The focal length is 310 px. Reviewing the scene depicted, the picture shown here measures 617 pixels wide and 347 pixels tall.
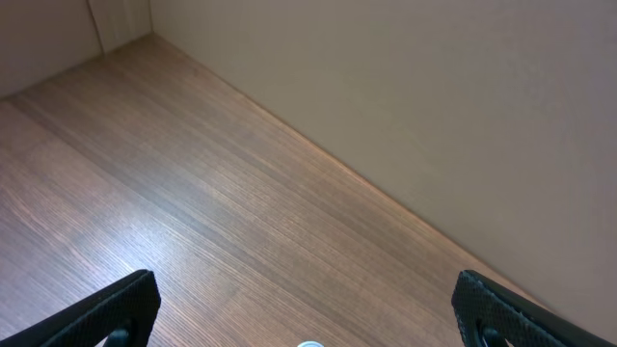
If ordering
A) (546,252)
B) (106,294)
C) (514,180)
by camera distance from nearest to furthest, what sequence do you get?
1. (106,294)
2. (514,180)
3. (546,252)

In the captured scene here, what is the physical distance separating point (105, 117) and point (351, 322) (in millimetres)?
504

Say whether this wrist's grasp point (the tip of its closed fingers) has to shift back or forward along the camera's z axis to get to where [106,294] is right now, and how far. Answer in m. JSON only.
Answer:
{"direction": "back", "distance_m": 0.021}

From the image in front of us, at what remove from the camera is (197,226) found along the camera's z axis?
1.489 ft

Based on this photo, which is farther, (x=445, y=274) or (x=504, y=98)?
(x=445, y=274)

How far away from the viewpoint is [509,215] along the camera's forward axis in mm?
459

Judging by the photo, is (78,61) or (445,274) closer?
(445,274)

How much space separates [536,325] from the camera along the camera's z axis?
2.46 inches

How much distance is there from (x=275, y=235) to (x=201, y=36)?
0.397 meters

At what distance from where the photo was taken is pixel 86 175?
0.454 metres

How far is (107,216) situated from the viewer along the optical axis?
431 mm

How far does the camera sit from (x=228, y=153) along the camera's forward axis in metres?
0.534

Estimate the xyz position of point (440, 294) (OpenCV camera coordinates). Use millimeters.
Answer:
(206, 188, 490)

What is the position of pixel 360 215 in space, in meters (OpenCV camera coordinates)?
(0.086, 0.068, 0.531)

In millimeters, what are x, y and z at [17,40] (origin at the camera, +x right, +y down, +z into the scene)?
(-427, -198, 455)

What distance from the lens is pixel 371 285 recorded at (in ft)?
1.544

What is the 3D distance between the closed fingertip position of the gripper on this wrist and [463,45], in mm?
364

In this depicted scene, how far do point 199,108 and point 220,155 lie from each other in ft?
0.364

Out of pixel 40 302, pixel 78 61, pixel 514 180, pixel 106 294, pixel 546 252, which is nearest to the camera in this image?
pixel 106 294

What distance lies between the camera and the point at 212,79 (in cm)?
61.6

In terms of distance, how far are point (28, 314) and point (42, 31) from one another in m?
0.407

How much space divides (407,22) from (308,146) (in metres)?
0.275

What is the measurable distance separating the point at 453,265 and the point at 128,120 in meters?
0.598

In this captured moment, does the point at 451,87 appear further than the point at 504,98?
Yes

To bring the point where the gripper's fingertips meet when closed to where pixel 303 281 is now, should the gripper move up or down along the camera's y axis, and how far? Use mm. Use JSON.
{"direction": "down", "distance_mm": 120}

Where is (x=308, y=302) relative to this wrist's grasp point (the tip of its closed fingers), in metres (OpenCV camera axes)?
(0.001, 0.143, 0.340)

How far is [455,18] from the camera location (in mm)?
343
